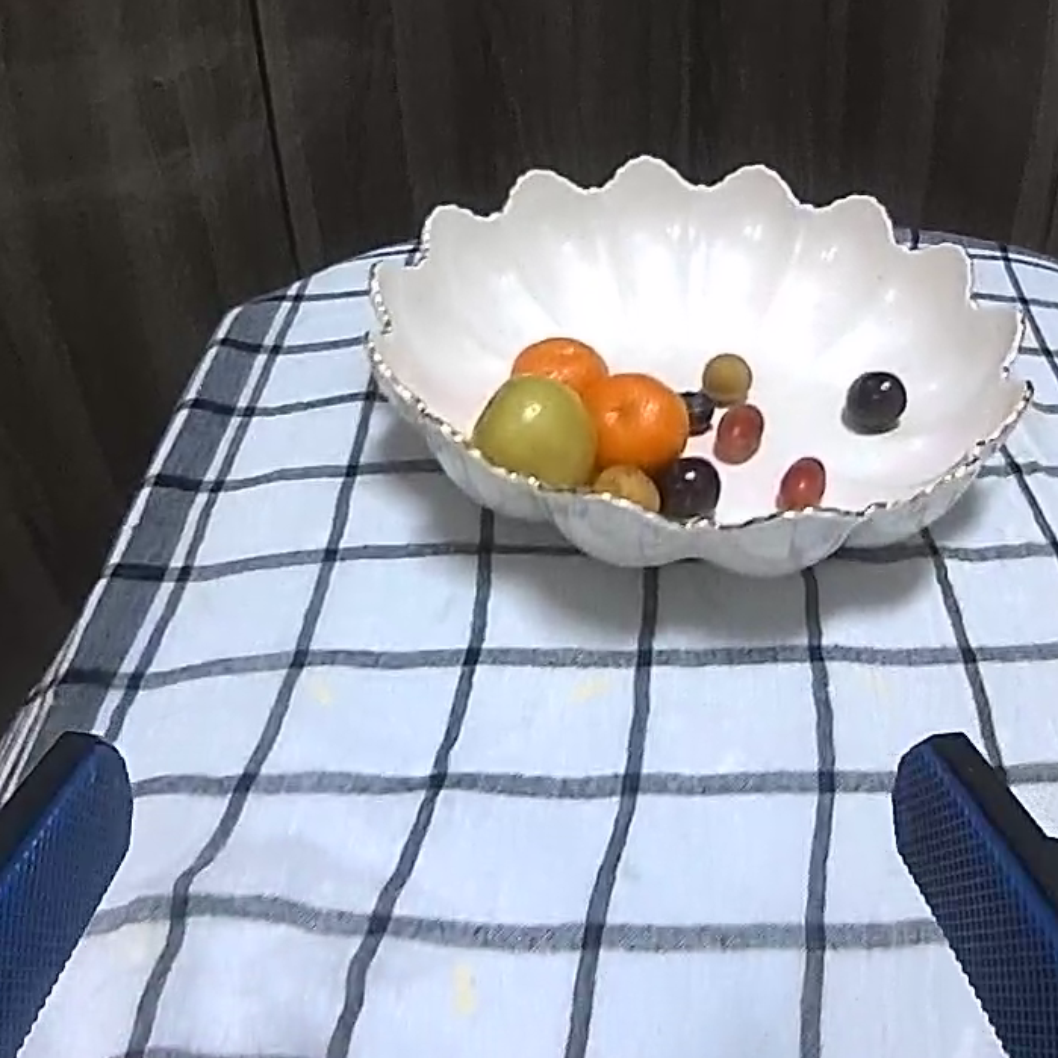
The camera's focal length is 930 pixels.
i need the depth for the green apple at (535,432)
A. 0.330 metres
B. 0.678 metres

A

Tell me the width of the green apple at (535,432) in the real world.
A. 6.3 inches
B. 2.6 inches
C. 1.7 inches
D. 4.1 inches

C

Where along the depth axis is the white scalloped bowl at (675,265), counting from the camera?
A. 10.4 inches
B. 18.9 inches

B

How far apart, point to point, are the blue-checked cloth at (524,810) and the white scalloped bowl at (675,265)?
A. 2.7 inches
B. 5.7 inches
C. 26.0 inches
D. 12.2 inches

D

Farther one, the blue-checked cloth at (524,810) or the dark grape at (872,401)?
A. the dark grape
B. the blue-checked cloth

A

